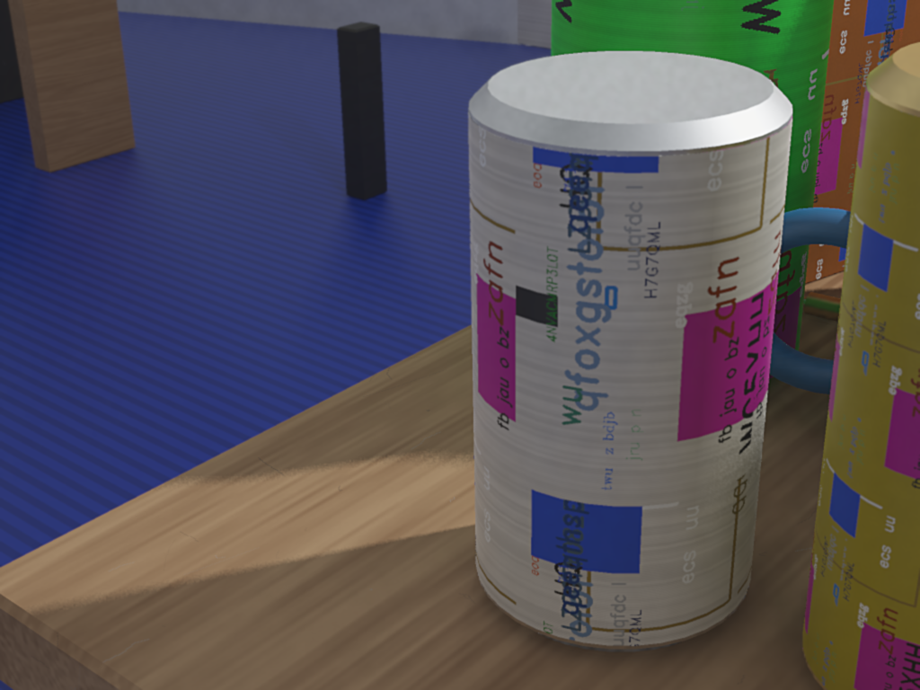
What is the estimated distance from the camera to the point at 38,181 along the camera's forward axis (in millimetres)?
2729

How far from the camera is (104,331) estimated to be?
6.731 feet

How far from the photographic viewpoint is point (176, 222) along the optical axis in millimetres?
2490

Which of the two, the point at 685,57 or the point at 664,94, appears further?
the point at 685,57

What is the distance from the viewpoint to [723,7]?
0.347 meters

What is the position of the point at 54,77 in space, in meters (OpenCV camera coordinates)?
(-0.831, -0.548, 2.717)

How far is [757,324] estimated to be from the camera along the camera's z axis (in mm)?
272

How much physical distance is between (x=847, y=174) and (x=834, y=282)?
0.130ft

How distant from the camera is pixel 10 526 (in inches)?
61.54

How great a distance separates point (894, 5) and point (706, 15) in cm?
14.2

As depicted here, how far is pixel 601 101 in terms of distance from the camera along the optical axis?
26.0 cm

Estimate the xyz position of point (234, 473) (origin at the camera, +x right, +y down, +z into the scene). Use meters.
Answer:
(-0.063, 0.036, 0.372)

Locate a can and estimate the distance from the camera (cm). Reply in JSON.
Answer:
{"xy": [622, 339], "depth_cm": 26.0}

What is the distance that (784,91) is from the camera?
14.30 inches

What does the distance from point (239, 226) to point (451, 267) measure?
451mm

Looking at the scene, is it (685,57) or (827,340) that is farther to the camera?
(827,340)

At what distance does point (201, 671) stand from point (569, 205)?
134 mm
